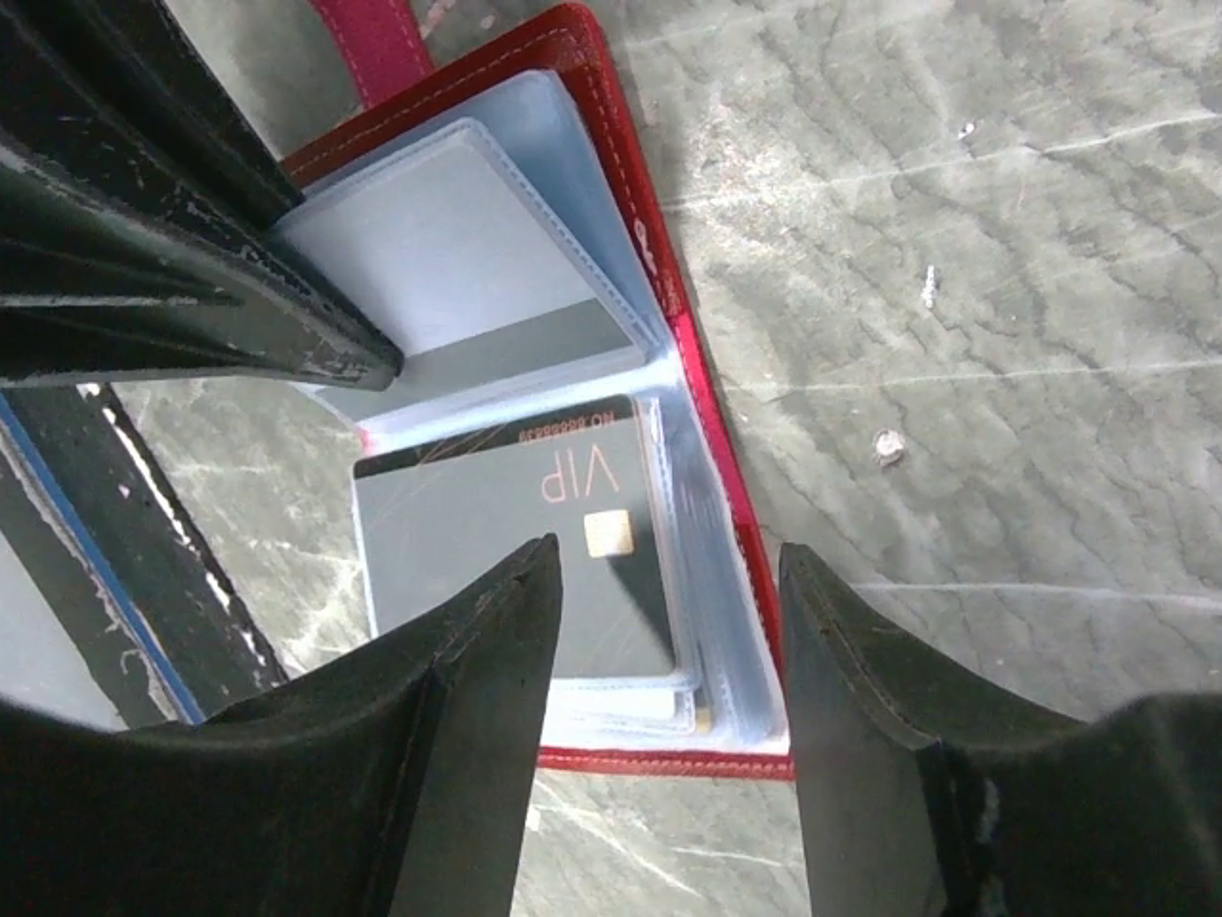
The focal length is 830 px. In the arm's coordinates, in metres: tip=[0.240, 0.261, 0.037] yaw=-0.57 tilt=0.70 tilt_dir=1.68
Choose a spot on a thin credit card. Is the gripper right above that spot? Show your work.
Thin credit card: pixel (459, 495)
Going straight down, the gripper lands at: (684, 542)
Offset right in the picture ≈ -0.055 m
Offset up in the picture ≈ -0.001 m
Picture right, in the arm's axes = (cos(yaw), sin(yaw)) = (cos(-0.57), sin(-0.57)) = (0.842, -0.540)
Picture up, in the arm's axes = (-sin(yaw), cos(yaw)) = (0.540, 0.842)
Move = offset right × picture right + offset up × picture up = -0.055 × (0.842, -0.540) + (-0.001) × (0.540, 0.842) = (-0.047, 0.029) m
New position = tip + move = (0.240, 0.261) + (-0.047, 0.029) = (0.193, 0.290) m
Length of the move = √((-0.047)² + 0.029²) = 0.055 m
Lined up (within 0.02 m)? 0.055 ≥ 0.02, so no
